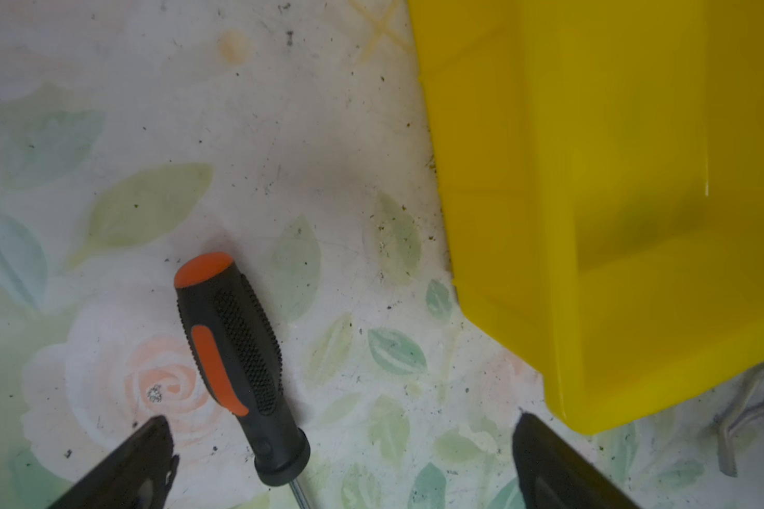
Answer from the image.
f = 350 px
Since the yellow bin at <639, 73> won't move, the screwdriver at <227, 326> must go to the right in the image to meet it.
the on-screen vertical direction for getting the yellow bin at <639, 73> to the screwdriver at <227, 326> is down
